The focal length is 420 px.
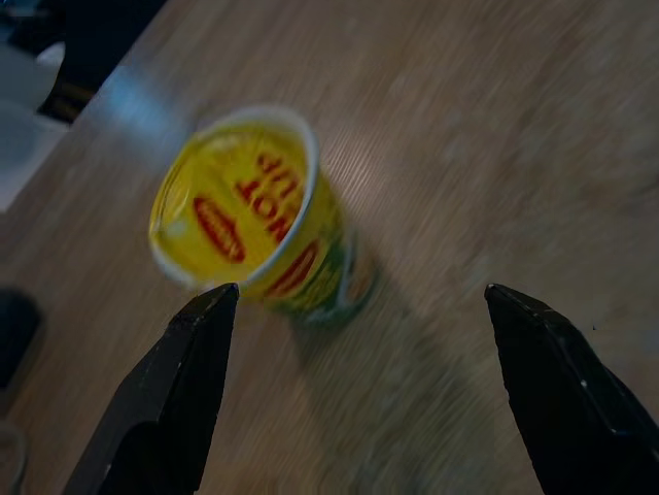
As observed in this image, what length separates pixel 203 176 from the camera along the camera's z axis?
0.604 feet

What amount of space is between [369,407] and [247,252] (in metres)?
0.11

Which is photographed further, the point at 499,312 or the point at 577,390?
the point at 499,312

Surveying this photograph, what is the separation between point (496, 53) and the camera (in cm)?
28.2

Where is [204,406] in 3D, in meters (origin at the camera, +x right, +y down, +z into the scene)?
(-0.025, 0.031, 0.081)

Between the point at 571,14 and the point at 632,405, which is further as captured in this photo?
the point at 571,14

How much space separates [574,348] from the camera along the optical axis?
0.08 meters

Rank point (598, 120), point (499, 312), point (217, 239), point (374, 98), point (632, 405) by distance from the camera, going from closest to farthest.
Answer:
point (632, 405)
point (499, 312)
point (217, 239)
point (598, 120)
point (374, 98)

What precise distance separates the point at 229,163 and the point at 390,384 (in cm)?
13.6

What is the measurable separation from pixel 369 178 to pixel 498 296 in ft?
0.62

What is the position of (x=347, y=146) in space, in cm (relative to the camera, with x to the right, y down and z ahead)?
(1.0, -7.2, 30.2)

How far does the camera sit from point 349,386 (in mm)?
228

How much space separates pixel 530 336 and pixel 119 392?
77mm

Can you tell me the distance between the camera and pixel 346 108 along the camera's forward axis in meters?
0.32

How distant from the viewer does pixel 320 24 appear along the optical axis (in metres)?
0.38

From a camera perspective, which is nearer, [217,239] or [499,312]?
[499,312]

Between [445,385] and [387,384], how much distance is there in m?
0.03

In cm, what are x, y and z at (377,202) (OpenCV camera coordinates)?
(2.9, -2.8, 27.1)

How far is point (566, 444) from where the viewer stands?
74 millimetres

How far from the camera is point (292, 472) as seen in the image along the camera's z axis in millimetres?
220

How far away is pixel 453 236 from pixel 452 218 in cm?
1.2

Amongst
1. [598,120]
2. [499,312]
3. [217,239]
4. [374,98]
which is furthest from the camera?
[374,98]

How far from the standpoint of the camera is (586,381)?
7.0 centimetres
